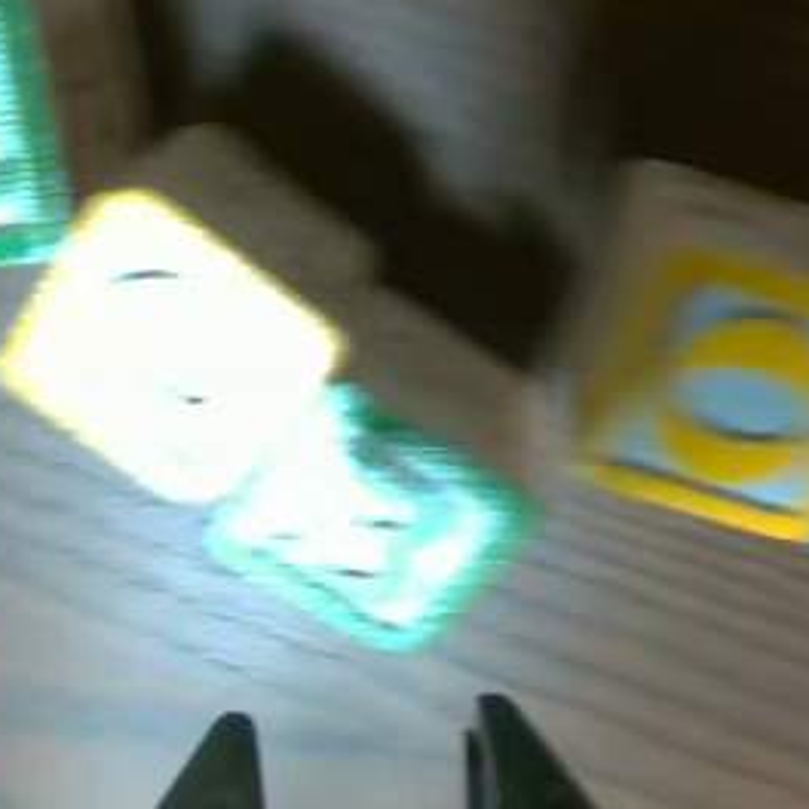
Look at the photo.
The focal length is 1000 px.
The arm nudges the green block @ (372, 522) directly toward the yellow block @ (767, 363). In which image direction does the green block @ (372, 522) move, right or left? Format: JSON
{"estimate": "right"}
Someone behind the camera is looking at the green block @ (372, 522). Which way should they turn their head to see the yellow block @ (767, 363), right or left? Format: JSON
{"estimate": "right"}
